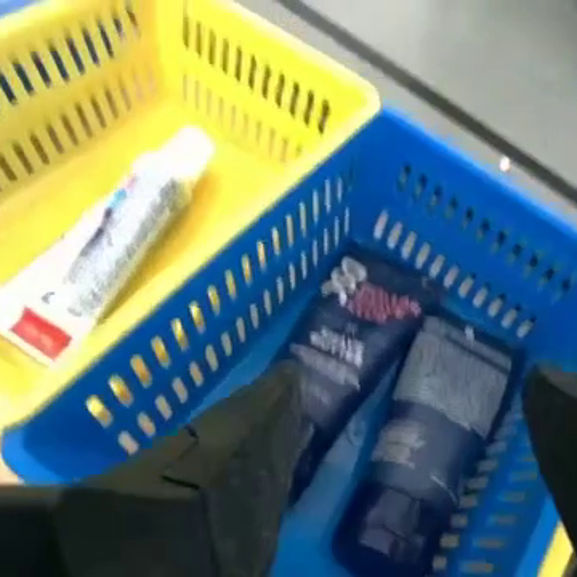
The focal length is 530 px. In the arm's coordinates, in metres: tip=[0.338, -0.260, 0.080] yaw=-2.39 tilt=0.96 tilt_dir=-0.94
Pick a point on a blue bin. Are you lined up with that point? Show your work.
Blue bin: at (486, 273)
Where the gripper would land if lowered straight down: (355, 475)
Error right in the picture: about 0.046 m
Error up in the picture: about 0.069 m
Picture right, in the arm's axes = (cos(yaw), sin(yaw)) = (cos(-2.39), sin(-2.39)) = (-0.731, -0.683)
Picture up, in the arm's axes = (-sin(yaw), cos(yaw)) = (0.683, -0.731)
Move = error right * picture right + error up * picture up = 0.046 * (-0.731, -0.683) + 0.069 * (0.683, -0.731) = (0.014, -0.082) m
New position = tip + move = (0.338, -0.260) + (0.014, -0.082) = (0.352, -0.342) m
Distance to move = sqrt(0.014^2 + (-0.082)^2) = 0.083 m
Lined up (within 0.02 m)? 0.083 >= 0.02, so no
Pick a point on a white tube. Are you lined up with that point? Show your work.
White tube: at (103, 241)
Where the gripper would land if lowered straight down: (355, 475)
Error right in the picture: about -0.091 m
Error up in the picture: about 0.068 m
Picture right, in the arm's axes = (cos(yaw), sin(yaw)) = (cos(-2.39), sin(-2.39)) = (-0.731, -0.683)
Picture up, in the arm's axes = (-sin(yaw), cos(yaw)) = (0.683, -0.731)
Move = error right * picture right + error up * picture up = -0.091 * (-0.731, -0.683) + 0.068 * (0.683, -0.731) = (0.113, 0.012) m
New position = tip + move = (0.338, -0.260) + (0.113, 0.012) = (0.451, -0.248) m
Distance to move = sqrt(0.113^2 + 0.012^2) = 0.114 m
Lined up (within 0.02 m)? 0.114 >= 0.02, so no
